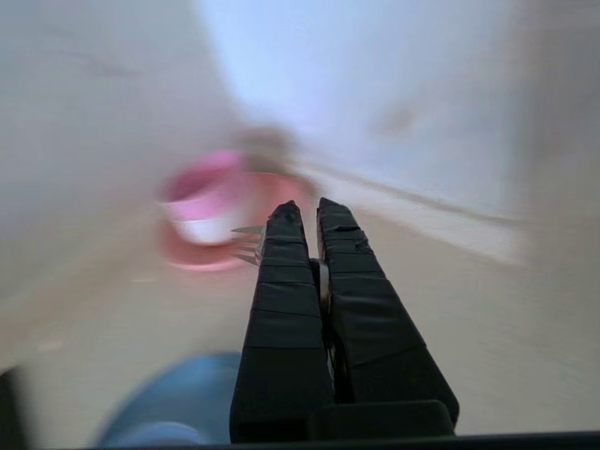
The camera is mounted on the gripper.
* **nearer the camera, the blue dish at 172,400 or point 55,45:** blue dish at 172,400
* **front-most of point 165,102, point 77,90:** point 77,90
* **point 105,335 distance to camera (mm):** 456
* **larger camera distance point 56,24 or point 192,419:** point 56,24
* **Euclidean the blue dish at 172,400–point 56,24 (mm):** 425
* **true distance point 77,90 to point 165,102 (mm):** 113
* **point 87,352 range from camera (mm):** 442
